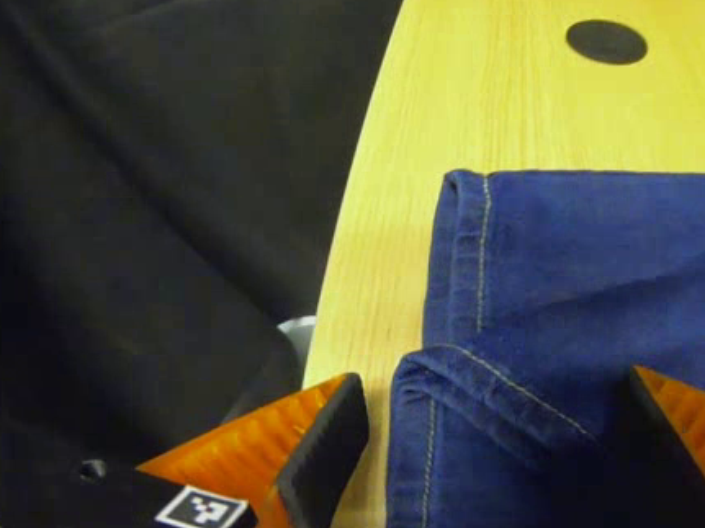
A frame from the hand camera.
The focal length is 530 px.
The image puts the yellow wooden counter seen at 499,110 at a depth of 252 millimetres.
The depth of pixel 512,2 is 308 millimetres.
The image puts pixel 473,491 at a depth of 141 millimetres.
In this image, the depth of pixel 206,28 is roughly 418 millimetres.
